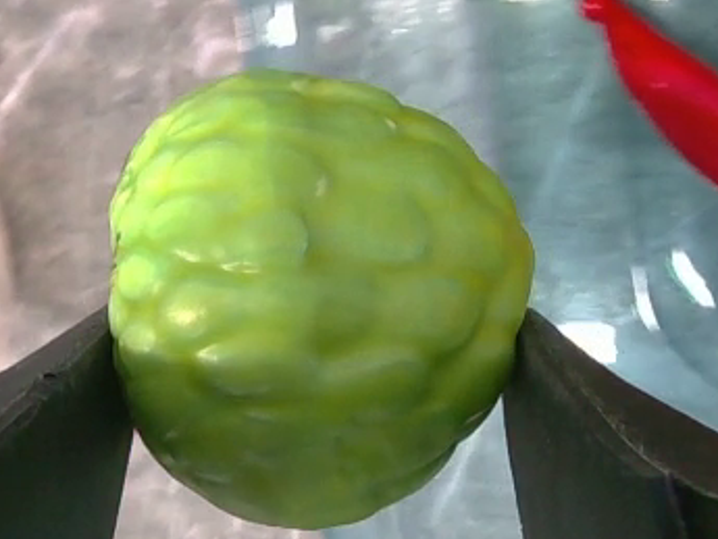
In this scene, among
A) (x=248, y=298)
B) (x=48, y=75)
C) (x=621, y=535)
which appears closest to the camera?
(x=621, y=535)

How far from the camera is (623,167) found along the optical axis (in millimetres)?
248

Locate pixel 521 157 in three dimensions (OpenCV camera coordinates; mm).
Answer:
(52, -36, 263)

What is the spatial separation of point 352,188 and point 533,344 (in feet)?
0.120

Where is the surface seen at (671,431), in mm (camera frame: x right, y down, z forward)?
(34, 17, 90)

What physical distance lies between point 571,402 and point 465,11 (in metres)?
0.188

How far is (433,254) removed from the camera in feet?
0.384

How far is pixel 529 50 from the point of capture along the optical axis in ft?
0.829

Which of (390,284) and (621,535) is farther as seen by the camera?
(390,284)

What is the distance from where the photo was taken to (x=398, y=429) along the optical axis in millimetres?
118

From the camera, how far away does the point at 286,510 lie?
0.124 metres

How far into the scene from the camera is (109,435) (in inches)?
4.96

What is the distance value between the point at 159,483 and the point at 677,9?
296mm

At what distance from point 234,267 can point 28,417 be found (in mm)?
31

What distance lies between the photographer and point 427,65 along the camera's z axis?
0.270 meters

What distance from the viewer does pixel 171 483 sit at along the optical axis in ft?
1.248

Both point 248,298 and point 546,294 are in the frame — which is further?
point 546,294

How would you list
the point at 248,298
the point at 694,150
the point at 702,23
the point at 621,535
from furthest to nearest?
the point at 702,23 → the point at 694,150 → the point at 248,298 → the point at 621,535

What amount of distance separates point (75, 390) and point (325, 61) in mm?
200

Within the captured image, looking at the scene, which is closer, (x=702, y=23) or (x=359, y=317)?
(x=359, y=317)

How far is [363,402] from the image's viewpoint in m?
0.113

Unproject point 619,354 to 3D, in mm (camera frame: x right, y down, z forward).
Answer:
(83, 27, 264)
